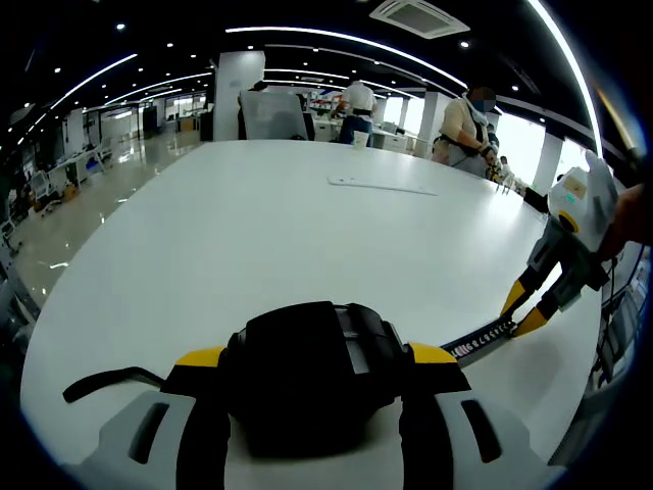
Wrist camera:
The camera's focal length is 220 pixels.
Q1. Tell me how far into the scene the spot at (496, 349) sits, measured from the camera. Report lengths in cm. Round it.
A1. 16

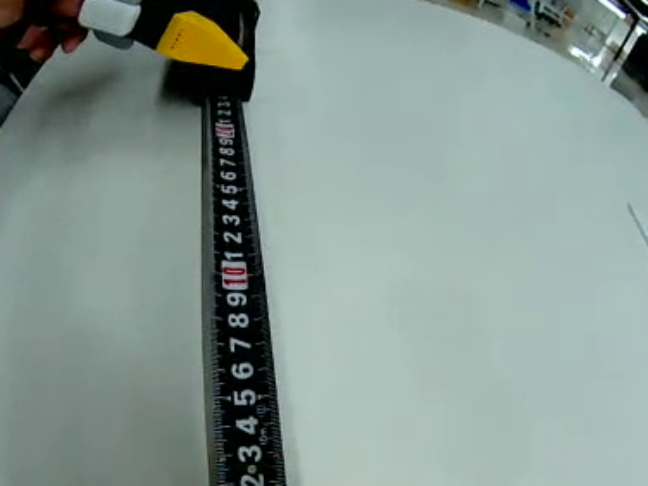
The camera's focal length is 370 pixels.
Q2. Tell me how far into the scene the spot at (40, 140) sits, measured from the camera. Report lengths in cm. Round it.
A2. 19

